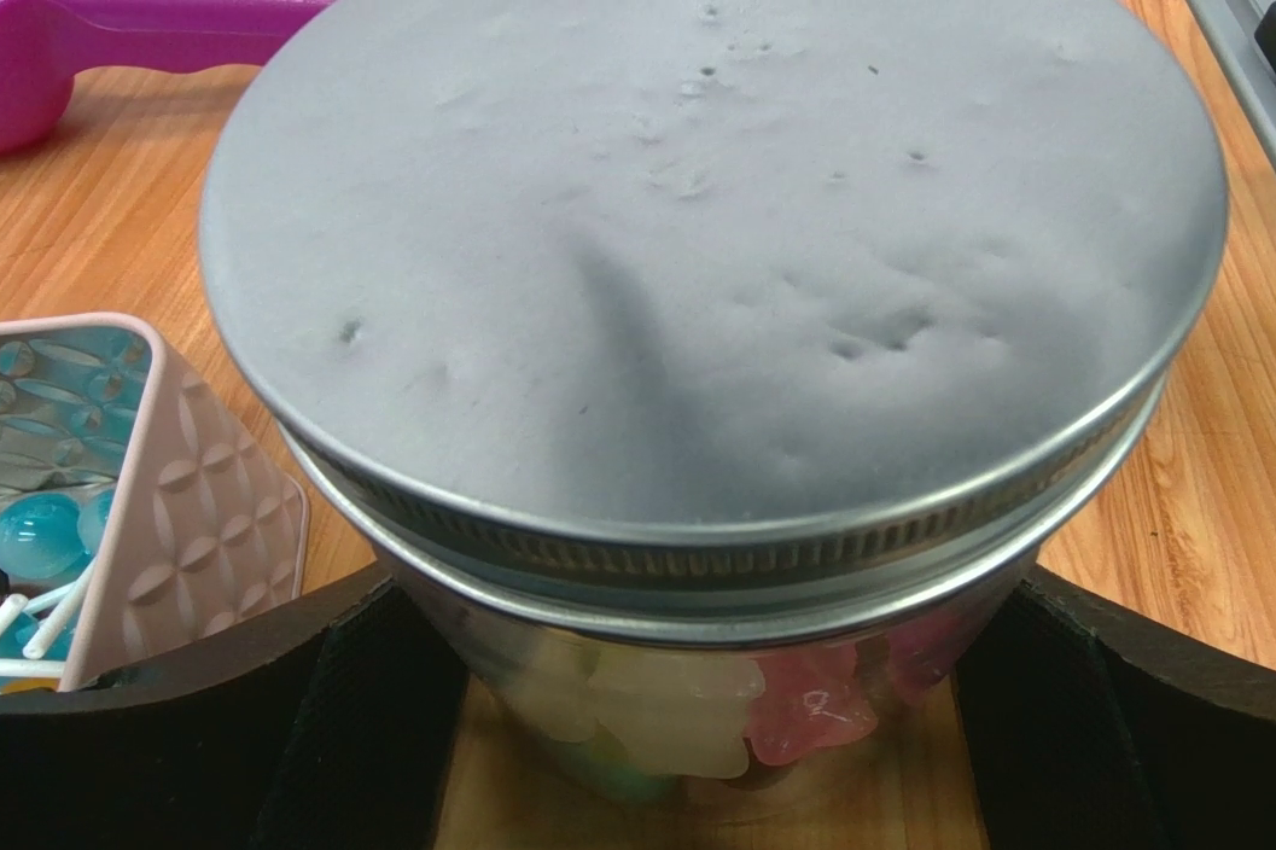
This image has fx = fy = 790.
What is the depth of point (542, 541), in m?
0.048
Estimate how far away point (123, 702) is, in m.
0.066
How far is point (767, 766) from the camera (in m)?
0.092
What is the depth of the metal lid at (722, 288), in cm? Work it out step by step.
Actual span ~ 7.3 cm
Edge pixels: (208, 288), (1207, 288)
Apparent span = 1207 - 208 = 999 px
Distance = focal length * actual span / apparent span = 790 * 7.3 / 999 = 5.8 cm
